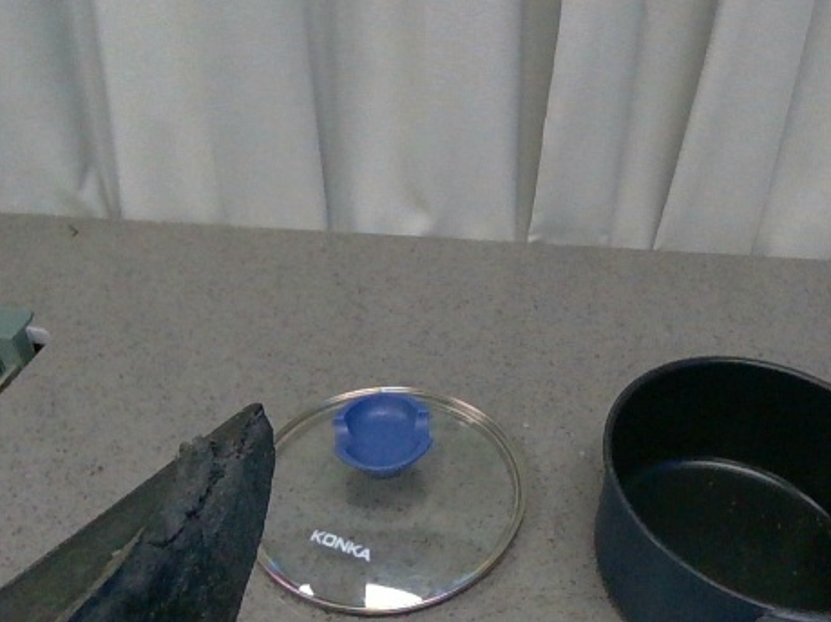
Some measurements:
> how far left right up down to get on the lid near (397, 496)
Left by 7.4 cm, down by 25.8 cm.
> In this wrist-cam shot, is the pot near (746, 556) right of the fingers? Write 1 for yes and 0 for no.
1
> Estimate depth: the pot.
41.4 cm.
> How far is the lid near (397, 496) from me, looking through this camera?
44.2 cm.
